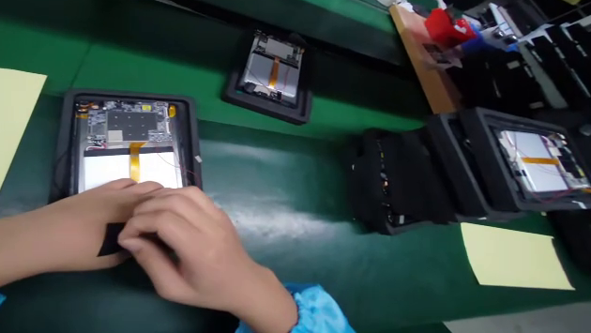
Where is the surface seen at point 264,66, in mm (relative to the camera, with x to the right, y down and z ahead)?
(-53, -233, 487)

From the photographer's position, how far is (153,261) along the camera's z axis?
210mm

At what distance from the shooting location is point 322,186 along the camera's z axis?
49.9 cm

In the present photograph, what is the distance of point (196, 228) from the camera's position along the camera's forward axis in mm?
209

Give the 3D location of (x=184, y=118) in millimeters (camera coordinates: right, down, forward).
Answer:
(-150, -85, 370)

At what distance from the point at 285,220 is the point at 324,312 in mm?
163

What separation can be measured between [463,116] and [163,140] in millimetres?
384

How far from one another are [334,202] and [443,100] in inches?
19.31

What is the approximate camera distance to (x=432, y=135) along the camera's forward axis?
399 mm

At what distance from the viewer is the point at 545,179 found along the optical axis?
0.430 meters

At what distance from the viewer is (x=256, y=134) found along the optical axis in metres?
0.452

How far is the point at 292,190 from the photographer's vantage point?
460 millimetres

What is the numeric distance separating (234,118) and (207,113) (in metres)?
0.044

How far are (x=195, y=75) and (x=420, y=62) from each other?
66.4cm

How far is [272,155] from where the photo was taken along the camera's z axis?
0.455 m

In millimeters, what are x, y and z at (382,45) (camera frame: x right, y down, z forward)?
(259, -474, 845)

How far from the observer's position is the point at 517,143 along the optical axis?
0.418m
